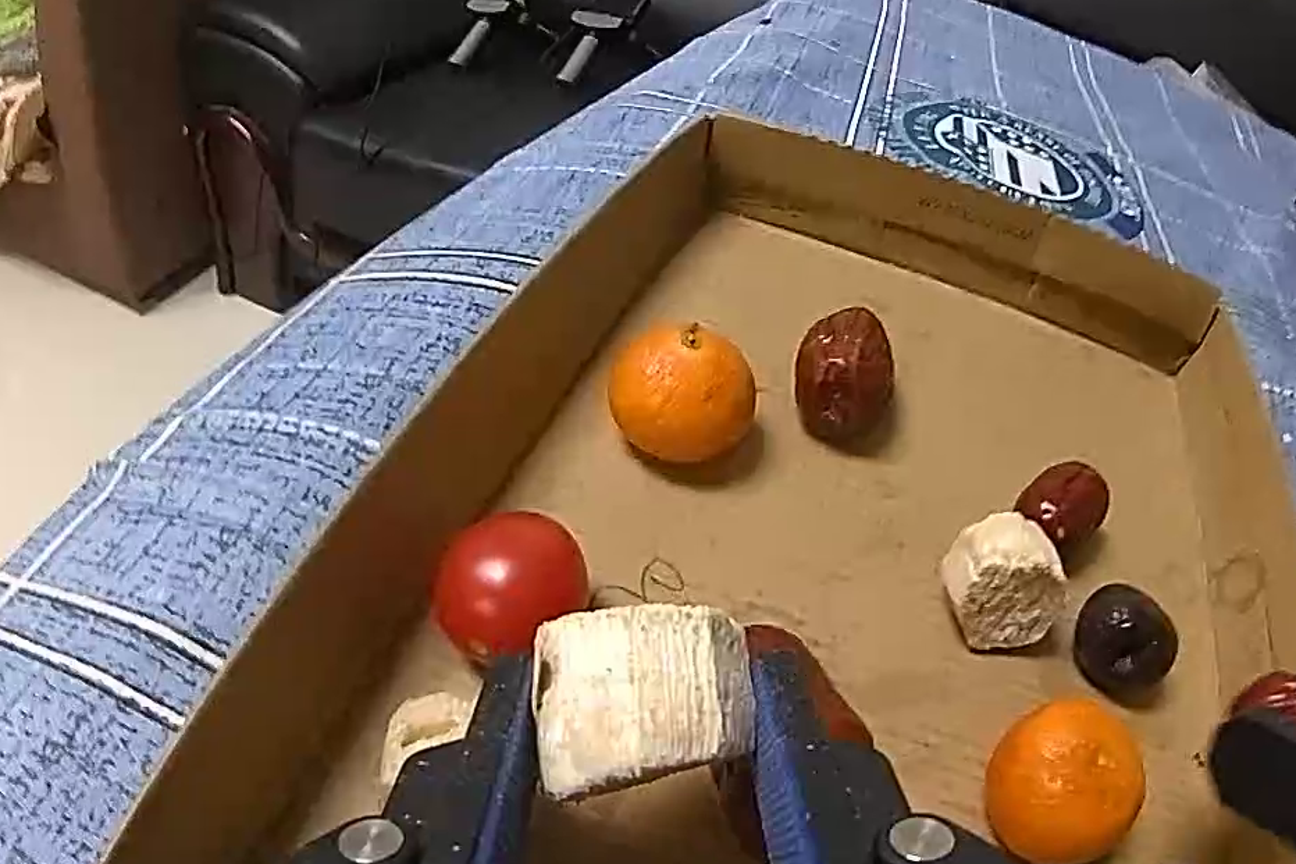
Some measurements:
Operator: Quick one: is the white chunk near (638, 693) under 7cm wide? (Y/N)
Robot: Y
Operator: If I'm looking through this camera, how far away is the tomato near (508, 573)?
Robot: ~15.5cm
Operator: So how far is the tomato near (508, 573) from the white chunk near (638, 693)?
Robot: ~5.8cm
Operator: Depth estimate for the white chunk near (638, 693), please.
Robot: ~10.3cm
